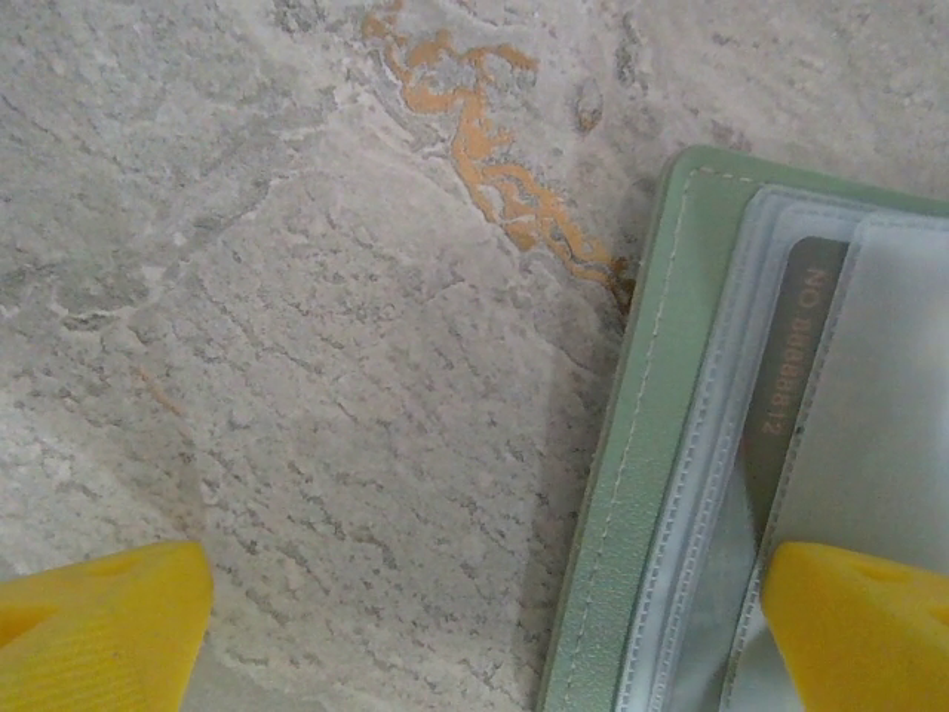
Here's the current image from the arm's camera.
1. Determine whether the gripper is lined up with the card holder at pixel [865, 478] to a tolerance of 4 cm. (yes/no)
no
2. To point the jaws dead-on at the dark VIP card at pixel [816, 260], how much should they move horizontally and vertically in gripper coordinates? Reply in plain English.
Shift 5.0 cm to the right and 4.7 cm up.
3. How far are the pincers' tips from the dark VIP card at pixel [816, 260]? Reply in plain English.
7.1 cm from the fingertips.
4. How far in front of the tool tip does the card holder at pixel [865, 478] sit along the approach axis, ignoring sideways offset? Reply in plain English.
Estimated 0.8 cm.
